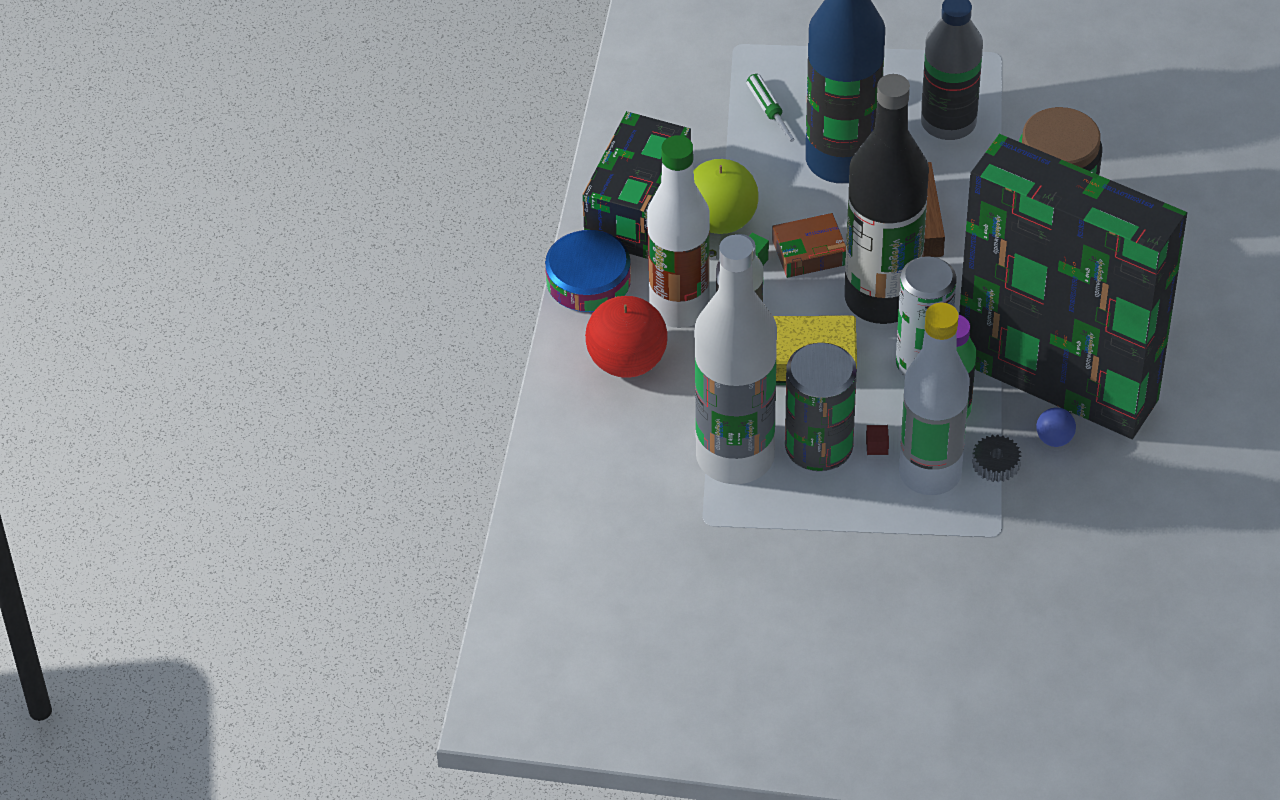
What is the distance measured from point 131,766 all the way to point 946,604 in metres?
1.333

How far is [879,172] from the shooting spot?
3365 millimetres

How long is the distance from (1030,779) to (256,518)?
1562 mm

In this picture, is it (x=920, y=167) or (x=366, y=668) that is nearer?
(x=920, y=167)

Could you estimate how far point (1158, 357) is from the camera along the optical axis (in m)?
3.376

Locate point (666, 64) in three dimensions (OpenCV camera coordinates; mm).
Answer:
(28, -354, 3749)

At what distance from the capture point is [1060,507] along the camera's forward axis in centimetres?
337.6

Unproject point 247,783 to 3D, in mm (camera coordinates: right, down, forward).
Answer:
(-469, 458, 4245)

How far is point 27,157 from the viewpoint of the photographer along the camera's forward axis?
4.888m

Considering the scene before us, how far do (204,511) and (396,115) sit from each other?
716 mm

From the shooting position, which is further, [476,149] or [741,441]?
[476,149]

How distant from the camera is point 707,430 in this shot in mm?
3352

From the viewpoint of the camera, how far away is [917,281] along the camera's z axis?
3.378 m

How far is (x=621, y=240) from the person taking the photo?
3.572 meters

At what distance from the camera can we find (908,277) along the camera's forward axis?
3381 millimetres

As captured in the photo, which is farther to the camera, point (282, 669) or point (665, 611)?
point (282, 669)

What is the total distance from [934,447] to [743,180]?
38.9cm
